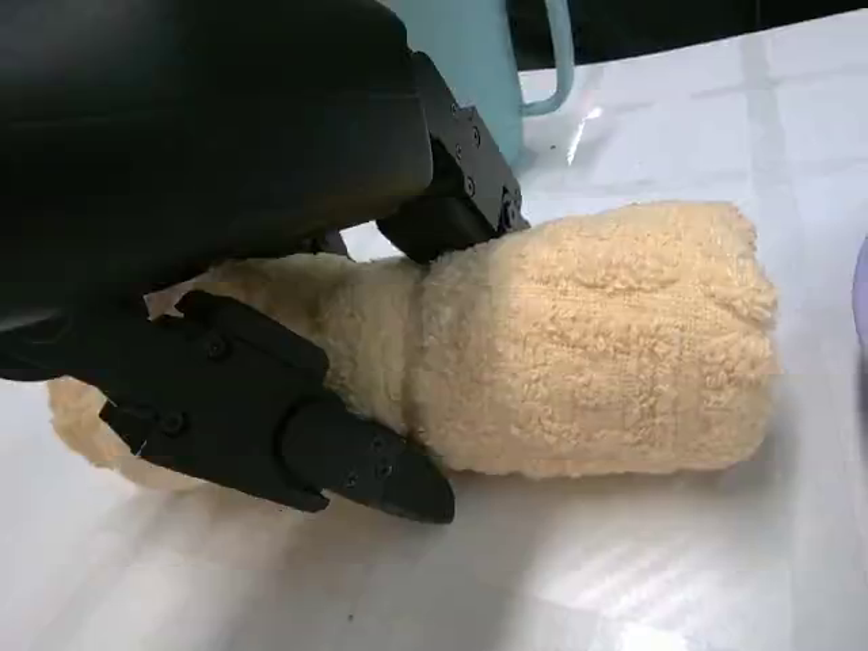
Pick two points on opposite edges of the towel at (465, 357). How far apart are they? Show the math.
Physical size ~ 5.3 cm
Edges: (458, 252), (474, 470)
Size in the image = sqrt((474 - 458)**2 + (470 - 252)**2) = 219 px
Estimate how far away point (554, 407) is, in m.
0.11
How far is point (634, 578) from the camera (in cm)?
11.5
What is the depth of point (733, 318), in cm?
10.3
